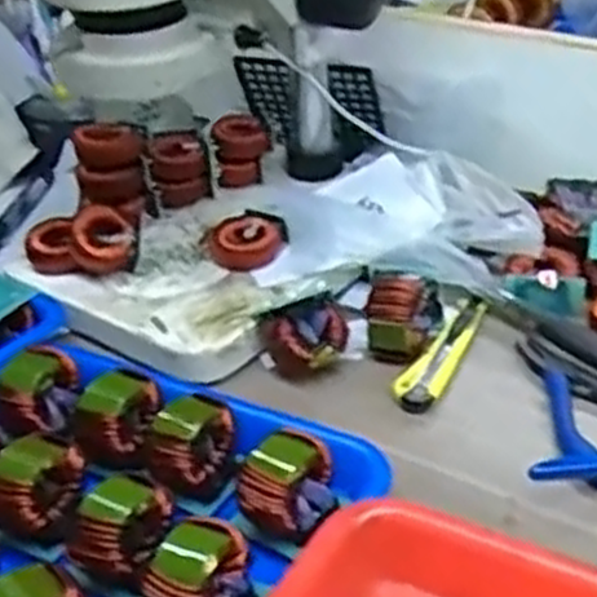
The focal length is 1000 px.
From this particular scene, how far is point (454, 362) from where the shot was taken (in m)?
0.611

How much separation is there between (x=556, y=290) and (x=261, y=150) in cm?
25.6

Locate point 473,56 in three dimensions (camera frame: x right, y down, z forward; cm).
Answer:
(13.6, -18.7, 76.7)

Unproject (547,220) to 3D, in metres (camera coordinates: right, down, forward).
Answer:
(0.171, -0.054, 0.679)

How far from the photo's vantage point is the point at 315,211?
68.0 cm

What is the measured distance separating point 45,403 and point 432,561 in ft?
0.772

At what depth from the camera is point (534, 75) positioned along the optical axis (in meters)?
0.772

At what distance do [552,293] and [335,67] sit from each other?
240 millimetres

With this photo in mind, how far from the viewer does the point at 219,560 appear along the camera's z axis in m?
0.438

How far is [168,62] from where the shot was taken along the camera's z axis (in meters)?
0.589

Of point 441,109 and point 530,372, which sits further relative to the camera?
point 441,109

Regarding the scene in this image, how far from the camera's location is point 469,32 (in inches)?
29.70

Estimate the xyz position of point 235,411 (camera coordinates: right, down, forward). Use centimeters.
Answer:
(-3.3, 6.1, 54.1)

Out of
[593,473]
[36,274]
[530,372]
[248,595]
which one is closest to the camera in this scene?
[248,595]

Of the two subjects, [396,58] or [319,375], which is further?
[396,58]

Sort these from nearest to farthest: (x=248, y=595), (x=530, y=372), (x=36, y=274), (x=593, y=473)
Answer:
(x=248, y=595) → (x=593, y=473) → (x=530, y=372) → (x=36, y=274)

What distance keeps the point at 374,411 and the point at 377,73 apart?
0.984 ft

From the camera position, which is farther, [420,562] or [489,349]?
[489,349]

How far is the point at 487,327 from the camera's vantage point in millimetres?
633

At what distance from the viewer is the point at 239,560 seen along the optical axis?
0.448 m

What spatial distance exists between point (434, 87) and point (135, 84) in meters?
0.289

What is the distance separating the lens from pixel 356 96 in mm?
781

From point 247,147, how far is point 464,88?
0.181 metres
